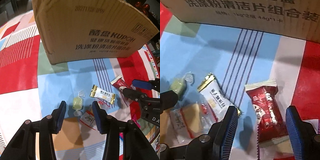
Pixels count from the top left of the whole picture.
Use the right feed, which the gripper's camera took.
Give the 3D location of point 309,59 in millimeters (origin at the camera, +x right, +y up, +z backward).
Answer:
(76, 22, -153)

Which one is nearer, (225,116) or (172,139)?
(225,116)

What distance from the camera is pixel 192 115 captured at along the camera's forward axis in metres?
0.169

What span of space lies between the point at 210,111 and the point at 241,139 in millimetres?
47

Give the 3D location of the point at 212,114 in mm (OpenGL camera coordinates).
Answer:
(-32, -40, -168)

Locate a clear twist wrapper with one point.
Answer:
(178, 86)

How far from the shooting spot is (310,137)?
0.261ft

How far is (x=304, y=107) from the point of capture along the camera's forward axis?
0.146 m

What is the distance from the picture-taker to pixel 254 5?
0.120 meters

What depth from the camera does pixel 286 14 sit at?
4.62 inches

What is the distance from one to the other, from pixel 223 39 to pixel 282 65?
3.20 inches

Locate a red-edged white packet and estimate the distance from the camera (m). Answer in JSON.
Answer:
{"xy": [183, 121], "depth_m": 0.172}

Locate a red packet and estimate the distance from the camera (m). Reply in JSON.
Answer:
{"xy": [268, 113], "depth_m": 0.136}

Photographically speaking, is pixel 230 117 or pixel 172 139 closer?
pixel 230 117

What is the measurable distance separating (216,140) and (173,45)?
0.576 ft

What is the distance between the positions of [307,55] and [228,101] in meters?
0.100

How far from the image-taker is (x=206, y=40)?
0.194m

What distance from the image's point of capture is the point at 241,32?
18.2cm

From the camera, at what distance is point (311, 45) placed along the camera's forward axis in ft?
0.509

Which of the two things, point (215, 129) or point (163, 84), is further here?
point (163, 84)
